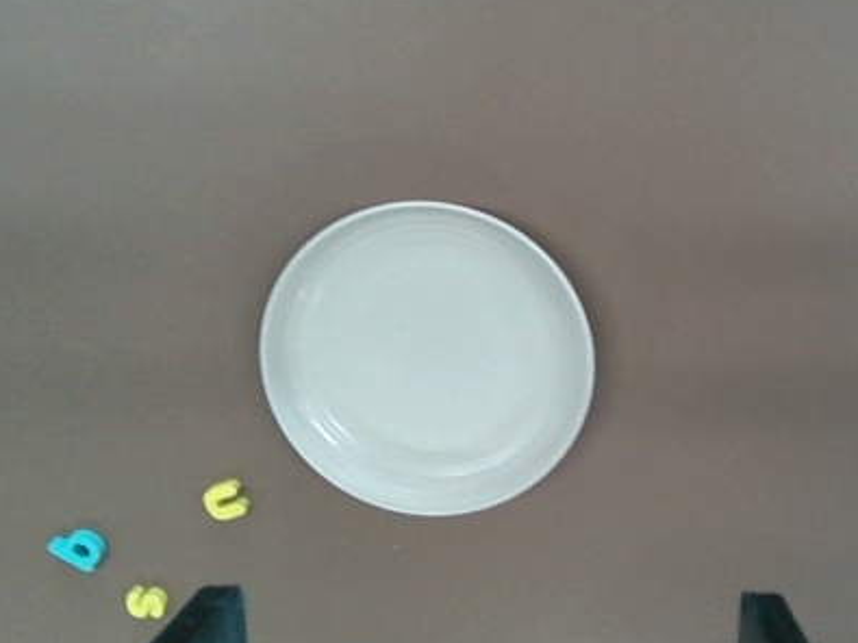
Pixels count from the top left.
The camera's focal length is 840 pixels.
| Euclidean distance to the beige plate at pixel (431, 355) from fingertips | 362 mm |
